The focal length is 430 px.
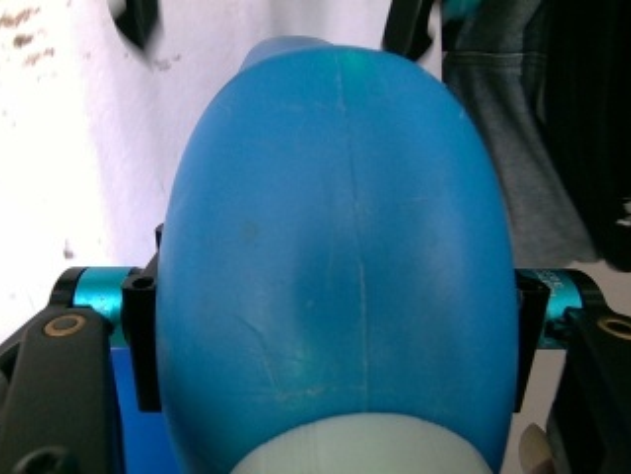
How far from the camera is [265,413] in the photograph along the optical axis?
0.198 ft

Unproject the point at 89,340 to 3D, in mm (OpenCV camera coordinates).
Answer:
(-37, 17, 66)

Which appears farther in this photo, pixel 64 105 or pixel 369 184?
pixel 64 105

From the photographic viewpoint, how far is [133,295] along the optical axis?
0.261 feet

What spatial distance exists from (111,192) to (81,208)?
0.024m

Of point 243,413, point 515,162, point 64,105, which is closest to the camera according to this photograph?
point 243,413

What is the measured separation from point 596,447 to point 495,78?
37.8cm

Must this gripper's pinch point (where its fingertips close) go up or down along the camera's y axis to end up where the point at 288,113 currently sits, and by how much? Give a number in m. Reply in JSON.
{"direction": "up", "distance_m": 0.028}

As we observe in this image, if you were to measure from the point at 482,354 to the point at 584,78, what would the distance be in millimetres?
344

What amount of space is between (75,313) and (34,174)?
0.783ft

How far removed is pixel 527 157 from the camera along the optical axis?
0.404m

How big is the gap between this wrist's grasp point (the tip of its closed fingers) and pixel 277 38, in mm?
179

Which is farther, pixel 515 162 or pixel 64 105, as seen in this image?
pixel 515 162

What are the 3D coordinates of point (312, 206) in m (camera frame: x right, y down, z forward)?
(-0.001, -0.005, 0.066)

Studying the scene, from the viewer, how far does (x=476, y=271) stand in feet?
0.226

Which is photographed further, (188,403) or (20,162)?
(20,162)

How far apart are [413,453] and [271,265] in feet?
0.102

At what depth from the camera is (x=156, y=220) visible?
280mm

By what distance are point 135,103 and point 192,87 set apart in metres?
0.036

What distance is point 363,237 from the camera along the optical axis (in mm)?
66

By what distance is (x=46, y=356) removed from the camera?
6.2 centimetres

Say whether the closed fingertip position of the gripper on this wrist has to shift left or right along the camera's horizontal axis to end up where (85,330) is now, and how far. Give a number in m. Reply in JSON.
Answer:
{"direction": "left", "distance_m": 0.038}

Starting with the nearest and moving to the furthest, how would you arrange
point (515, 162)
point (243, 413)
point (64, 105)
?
point (243, 413), point (64, 105), point (515, 162)

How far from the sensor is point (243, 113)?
0.237ft

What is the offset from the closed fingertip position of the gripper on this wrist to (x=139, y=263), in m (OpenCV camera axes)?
(-0.123, 0.011, 0.177)

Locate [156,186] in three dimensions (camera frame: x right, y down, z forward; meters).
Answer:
(-0.104, -0.033, 0.271)

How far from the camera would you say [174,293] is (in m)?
0.068
